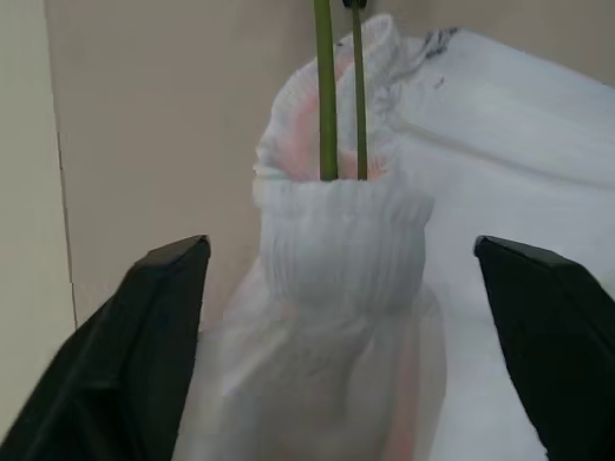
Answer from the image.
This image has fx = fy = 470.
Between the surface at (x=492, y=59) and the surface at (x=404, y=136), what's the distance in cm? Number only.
6.6
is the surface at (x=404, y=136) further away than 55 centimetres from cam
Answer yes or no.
no
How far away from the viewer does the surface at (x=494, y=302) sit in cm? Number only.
10.0
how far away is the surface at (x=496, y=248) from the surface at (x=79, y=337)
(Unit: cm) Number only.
7.9
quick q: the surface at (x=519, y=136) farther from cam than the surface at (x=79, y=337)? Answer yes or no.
yes
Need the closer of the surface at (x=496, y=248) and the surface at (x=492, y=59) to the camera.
surface at (x=496, y=248)
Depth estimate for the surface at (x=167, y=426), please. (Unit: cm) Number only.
7.3
